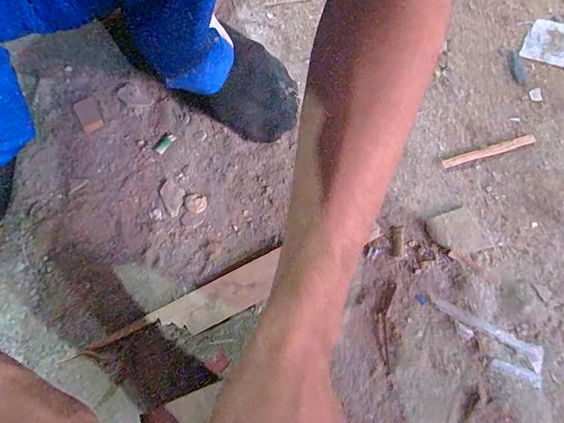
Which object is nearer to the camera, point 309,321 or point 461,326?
point 309,321

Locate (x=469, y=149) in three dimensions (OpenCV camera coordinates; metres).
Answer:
(0.211, -0.070, 0.436)

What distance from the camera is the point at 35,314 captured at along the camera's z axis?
362mm

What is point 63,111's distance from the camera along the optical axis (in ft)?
1.45

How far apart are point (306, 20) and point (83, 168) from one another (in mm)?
328

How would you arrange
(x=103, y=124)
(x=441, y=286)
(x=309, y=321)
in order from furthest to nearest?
(x=103, y=124), (x=441, y=286), (x=309, y=321)

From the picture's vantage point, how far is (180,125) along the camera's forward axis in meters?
0.44

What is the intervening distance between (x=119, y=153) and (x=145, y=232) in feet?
0.33

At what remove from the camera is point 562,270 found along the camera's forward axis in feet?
1.32

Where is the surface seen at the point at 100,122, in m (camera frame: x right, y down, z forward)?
(-0.206, -0.102, 0.437)

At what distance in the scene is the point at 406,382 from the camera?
350mm

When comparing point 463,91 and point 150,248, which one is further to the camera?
point 463,91

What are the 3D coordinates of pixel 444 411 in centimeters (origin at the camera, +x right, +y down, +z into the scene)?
(14.3, 17.6, 34.1)

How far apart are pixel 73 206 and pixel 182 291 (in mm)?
149

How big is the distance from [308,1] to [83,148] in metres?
0.34

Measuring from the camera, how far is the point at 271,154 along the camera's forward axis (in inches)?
16.78

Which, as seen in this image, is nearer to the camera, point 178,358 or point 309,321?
point 309,321

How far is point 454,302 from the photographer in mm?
379

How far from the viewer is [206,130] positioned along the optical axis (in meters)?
0.43

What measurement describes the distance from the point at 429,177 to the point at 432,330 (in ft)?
0.53

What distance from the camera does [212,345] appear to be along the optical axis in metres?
0.35

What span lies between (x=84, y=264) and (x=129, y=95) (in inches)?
7.94

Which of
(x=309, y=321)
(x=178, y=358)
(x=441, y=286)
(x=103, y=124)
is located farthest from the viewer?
(x=103, y=124)
